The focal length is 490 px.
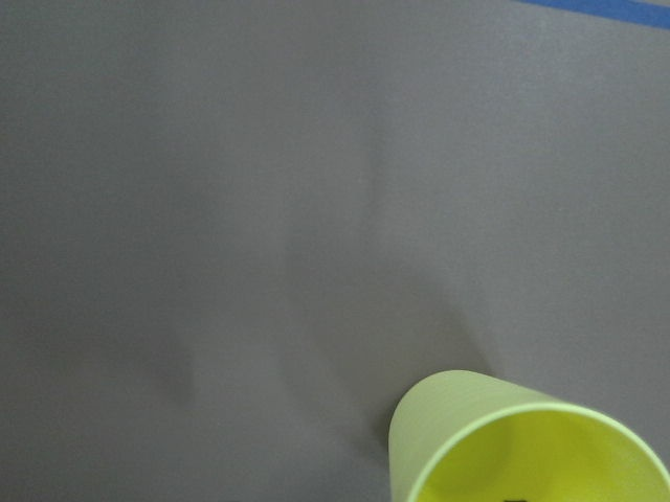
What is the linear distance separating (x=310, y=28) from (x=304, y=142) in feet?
0.154

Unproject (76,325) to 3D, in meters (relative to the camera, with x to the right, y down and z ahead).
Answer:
(-0.104, 0.029, 0.195)

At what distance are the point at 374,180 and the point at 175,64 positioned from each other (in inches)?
3.68

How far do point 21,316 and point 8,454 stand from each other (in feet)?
0.184

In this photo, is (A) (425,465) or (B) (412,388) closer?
(A) (425,465)

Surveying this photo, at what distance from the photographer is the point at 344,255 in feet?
0.655

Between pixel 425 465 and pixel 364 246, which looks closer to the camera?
pixel 425 465

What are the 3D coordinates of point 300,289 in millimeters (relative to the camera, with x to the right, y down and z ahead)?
(-14, 14, 199)

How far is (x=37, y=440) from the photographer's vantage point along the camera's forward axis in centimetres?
19.5

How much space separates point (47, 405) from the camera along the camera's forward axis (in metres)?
0.195

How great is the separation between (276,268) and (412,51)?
0.105 metres

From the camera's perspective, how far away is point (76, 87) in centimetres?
19.6

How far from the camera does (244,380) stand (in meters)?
0.198

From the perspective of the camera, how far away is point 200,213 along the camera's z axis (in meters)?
0.197

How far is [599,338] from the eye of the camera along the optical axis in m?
0.204

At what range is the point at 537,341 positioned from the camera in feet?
0.667

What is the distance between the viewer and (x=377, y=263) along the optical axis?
0.657 ft

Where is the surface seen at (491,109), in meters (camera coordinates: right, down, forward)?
(0.065, -0.060, 0.202)

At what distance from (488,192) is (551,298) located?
0.169ft

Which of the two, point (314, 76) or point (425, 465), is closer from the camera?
point (425, 465)

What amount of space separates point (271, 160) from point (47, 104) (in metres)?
0.092
